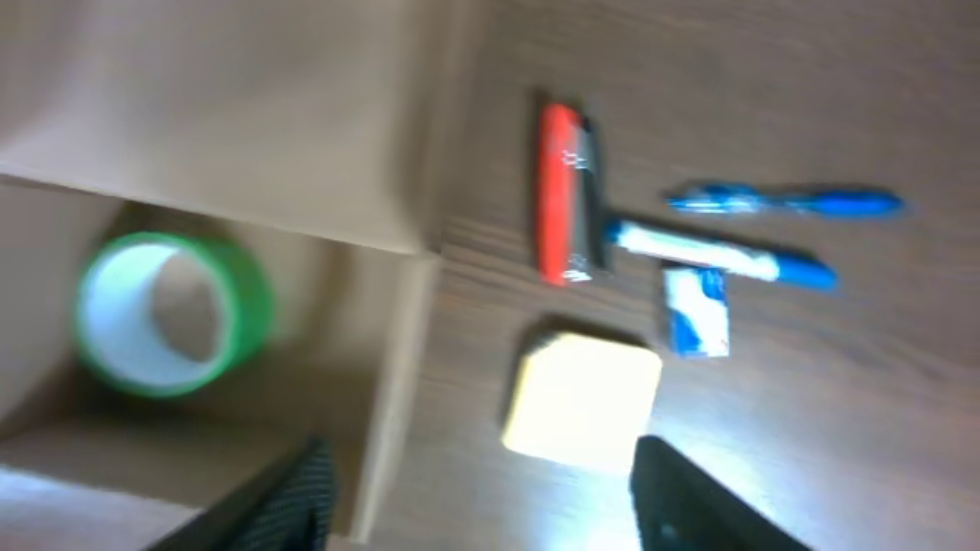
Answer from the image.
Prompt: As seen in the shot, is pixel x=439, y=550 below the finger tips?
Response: Yes

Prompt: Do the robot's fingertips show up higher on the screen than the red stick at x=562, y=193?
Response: No

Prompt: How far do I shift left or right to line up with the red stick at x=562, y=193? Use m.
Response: Right by 0.043 m

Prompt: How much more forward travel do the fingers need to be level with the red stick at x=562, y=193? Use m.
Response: Approximately 0.210 m

